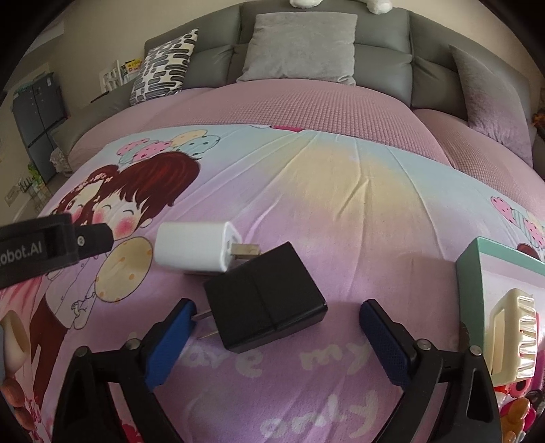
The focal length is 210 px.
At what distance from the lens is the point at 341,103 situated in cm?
35.2

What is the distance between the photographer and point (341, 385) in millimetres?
85

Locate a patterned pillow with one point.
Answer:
(163, 68)

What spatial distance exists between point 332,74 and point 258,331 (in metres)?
0.716

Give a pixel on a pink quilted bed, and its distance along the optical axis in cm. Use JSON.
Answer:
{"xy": [307, 105], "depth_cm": 33.9}

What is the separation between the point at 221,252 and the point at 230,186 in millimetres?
94

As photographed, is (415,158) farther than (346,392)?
Yes

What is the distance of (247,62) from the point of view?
21.07 inches

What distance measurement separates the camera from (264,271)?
10.0 centimetres

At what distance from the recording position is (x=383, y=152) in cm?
21.1

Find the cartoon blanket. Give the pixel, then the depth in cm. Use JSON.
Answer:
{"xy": [340, 191], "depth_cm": 16.6}

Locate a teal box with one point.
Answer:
(501, 290)

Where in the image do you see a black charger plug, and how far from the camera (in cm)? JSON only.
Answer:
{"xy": [265, 303], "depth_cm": 9.2}

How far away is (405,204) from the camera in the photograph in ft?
0.503

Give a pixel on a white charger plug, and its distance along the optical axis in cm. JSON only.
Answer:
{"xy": [196, 250], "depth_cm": 9.7}

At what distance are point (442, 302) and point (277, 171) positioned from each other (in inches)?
6.79

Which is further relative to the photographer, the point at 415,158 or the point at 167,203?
the point at 415,158

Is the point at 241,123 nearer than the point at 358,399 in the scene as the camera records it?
No

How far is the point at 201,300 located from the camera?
4.68 inches

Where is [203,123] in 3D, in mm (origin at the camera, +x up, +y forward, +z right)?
(222, 338, -138)

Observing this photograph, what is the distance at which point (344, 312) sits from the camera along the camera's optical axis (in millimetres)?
109

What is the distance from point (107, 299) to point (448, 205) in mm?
308

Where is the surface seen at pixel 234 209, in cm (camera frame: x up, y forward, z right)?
(2.4, 16.0, -3.2)
